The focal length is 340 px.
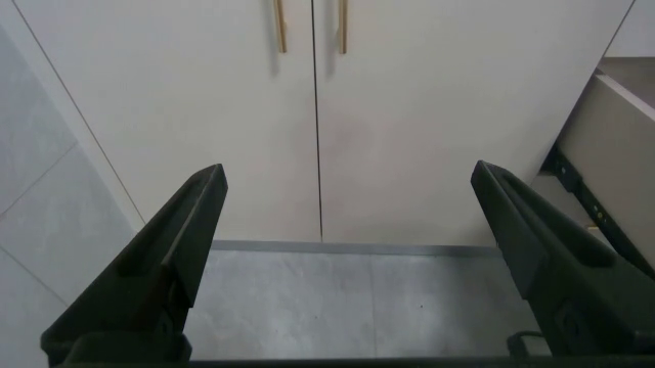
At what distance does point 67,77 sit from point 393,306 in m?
0.762

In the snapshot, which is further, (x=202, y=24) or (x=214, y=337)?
(x=214, y=337)

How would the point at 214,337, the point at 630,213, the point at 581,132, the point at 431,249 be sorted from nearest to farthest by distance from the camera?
the point at 630,213, the point at 581,132, the point at 214,337, the point at 431,249

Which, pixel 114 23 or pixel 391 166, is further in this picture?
pixel 391 166

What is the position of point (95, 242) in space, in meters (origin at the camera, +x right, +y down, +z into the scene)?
(-0.450, 0.111, 0.649)

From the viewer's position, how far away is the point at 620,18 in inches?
16.66

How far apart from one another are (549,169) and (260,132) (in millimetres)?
525

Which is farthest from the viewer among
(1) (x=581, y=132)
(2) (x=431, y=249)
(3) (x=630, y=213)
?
(2) (x=431, y=249)

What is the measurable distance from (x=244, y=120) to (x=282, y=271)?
432 millimetres

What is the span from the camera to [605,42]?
443 millimetres

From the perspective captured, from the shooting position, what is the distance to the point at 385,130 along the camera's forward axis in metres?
0.552

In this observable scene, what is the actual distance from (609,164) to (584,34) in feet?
0.617

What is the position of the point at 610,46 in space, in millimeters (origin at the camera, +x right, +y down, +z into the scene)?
(392, -191, 446)

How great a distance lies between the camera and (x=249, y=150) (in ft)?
1.939

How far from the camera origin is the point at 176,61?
485 mm

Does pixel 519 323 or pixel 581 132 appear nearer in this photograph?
pixel 581 132

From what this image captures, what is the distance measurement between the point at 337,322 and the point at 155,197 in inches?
18.73

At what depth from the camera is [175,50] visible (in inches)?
18.64

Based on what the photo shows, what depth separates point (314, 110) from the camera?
1.741ft

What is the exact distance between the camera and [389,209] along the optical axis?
682mm

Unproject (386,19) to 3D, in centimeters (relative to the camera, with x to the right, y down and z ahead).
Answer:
(8.2, -21.9, 43.4)

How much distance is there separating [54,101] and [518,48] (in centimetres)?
72.0

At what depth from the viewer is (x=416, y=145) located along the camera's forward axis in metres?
0.571
